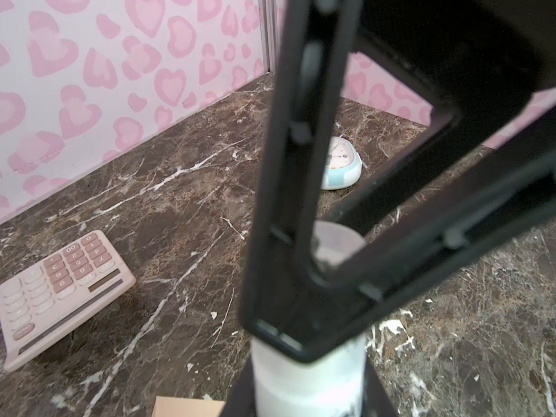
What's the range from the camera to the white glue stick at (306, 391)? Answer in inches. approx. 2 inches
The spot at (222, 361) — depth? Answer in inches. approx. 13 inches
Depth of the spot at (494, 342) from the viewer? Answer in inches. approx. 12 inches
